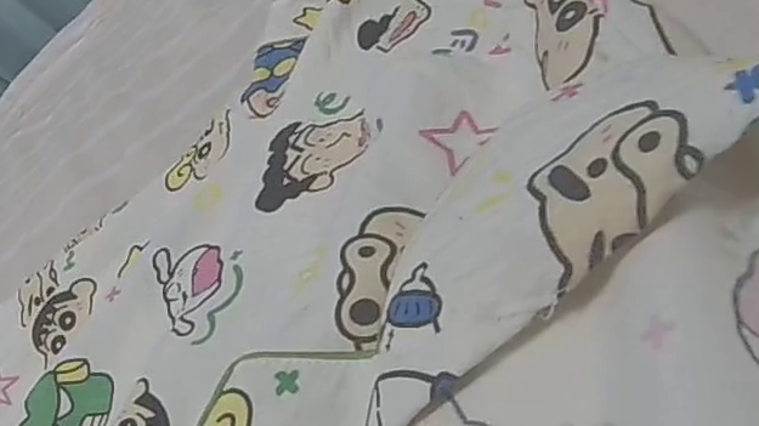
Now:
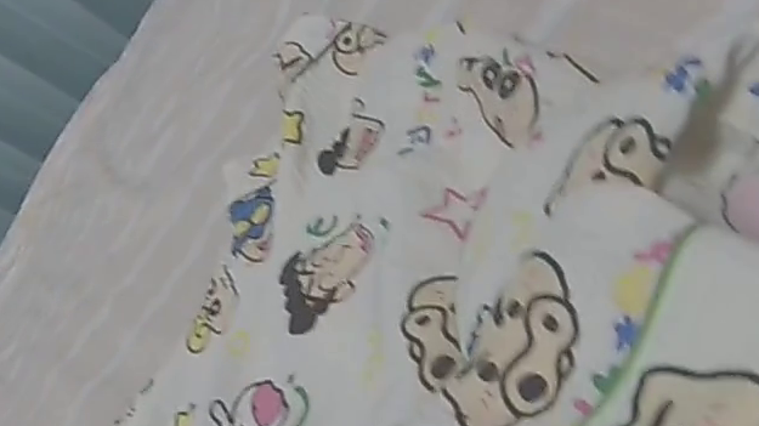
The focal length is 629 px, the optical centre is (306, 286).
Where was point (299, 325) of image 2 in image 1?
[266, 202]
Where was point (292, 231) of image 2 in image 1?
[302, 97]
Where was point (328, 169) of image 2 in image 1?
[364, 43]
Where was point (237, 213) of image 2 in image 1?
[263, 57]
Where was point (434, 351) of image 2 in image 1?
[361, 290]
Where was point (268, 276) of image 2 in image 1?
[262, 136]
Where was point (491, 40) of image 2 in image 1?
out of view
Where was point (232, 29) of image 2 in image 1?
out of view
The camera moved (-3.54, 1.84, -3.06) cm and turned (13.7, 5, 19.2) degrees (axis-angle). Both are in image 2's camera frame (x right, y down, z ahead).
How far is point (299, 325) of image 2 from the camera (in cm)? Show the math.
Same point in image 1: (266, 202)
Lens distortion: small
With the camera's turn undone = (266, 202) rotated by (-13.7, -5, -19.2) degrees = (211, 378)
Parallax in x = 211 − 299 = -88 px
Pixels from centre = 211 − 306 = -95 px
Depth = (focal length × move right − pixels from centre × move ahead) ÷ parallax = (629 × (-3.54) − (-95) × (-3.06)) ÷ (-88) = (-2226.66 − 290.7) ÷ (-88) = -2517.36 ÷ (-88) = 28.6 cm
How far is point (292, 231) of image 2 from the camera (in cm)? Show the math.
Same point in image 1: (302, 97)
Lens distortion: small
With the camera's turn undone = (302, 97) rotated by (-13.7, -5, -19.2) degrees = (213, 270)
Parallax in x = 213 − 292 = -79 px
Pixels from centre = 213 − 306 = -93 px
Depth = (focal length × move right − pixels from centre × move ahead) ÷ parallax = (629 × (-3.54) − (-93) × (-3.06)) ÷ (-79) = (-2226.66 − 284.58) ÷ (-79) = -2511.24 ÷ (-79) = 31.8 cm
